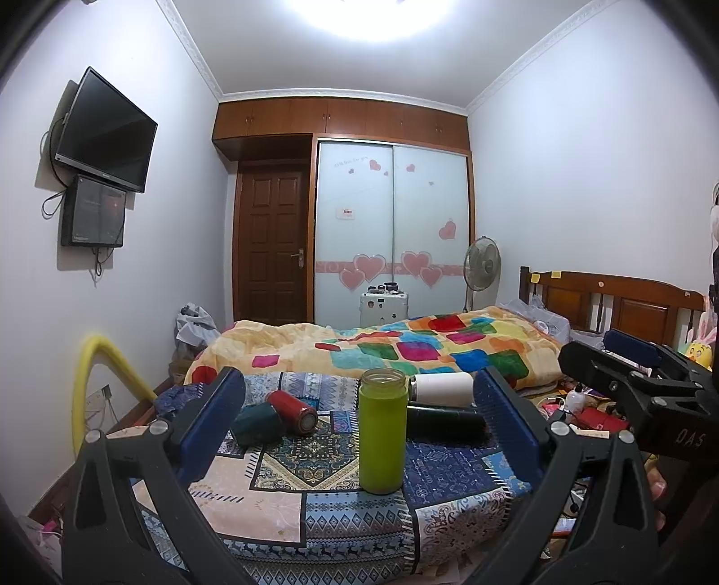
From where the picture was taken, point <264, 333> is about 1.04 metres away.
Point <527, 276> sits 1.69 metres from the camera.
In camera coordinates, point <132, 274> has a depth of 1.16 metres.
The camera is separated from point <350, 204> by 2.36 metres.
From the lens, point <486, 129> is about 2.05 metres away.
